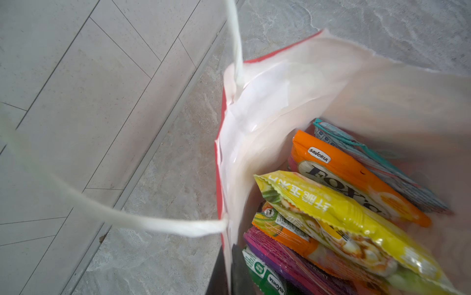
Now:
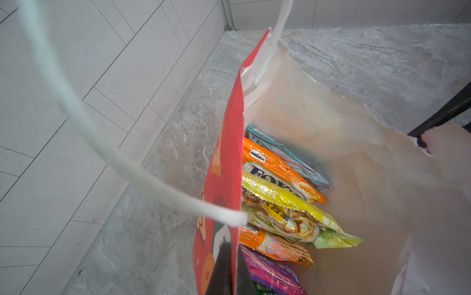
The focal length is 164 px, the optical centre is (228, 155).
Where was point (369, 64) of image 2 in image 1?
out of view
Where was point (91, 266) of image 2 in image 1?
[115, 236]
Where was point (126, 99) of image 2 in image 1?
[150, 24]
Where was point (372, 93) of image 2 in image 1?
out of view
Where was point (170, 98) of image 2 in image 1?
[204, 31]
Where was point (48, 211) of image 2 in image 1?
[55, 176]
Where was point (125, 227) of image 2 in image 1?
[153, 199]
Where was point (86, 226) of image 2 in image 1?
[102, 190]
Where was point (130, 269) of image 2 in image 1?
[163, 247]
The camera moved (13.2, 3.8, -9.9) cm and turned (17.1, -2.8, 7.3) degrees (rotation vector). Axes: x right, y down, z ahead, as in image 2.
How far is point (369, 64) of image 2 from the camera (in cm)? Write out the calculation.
In image 1: out of view, so can't triangulate
Depth by eye: about 40.6 cm
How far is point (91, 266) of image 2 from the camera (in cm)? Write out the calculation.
In image 1: (115, 236)
Lens distortion: small, but non-square pixels can throw off triangulation
Depth by eye: about 39.7 cm
